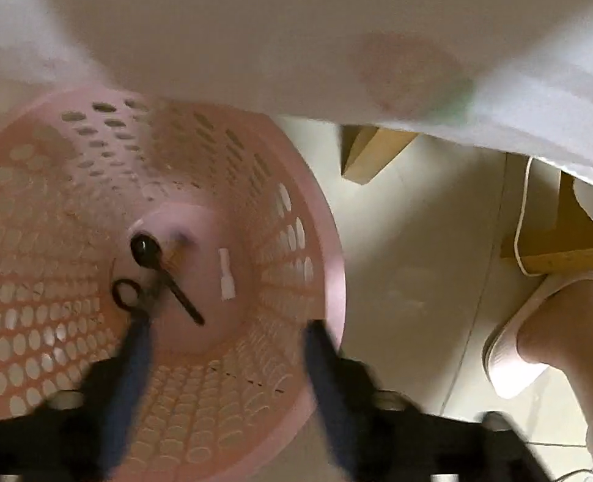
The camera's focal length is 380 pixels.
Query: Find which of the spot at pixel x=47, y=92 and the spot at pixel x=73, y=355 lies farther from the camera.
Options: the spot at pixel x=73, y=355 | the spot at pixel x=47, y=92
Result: the spot at pixel x=73, y=355
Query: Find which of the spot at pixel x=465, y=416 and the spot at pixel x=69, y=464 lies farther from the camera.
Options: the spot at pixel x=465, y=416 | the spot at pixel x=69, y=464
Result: the spot at pixel x=465, y=416
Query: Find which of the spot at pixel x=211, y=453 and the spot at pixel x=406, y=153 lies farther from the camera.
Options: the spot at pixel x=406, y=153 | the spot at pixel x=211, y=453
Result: the spot at pixel x=406, y=153
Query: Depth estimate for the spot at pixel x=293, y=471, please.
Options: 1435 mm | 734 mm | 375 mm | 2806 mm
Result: 375 mm
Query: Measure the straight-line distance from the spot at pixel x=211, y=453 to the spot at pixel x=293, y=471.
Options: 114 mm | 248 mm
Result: 248 mm
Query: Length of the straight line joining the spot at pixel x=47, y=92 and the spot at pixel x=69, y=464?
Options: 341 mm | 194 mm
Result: 194 mm
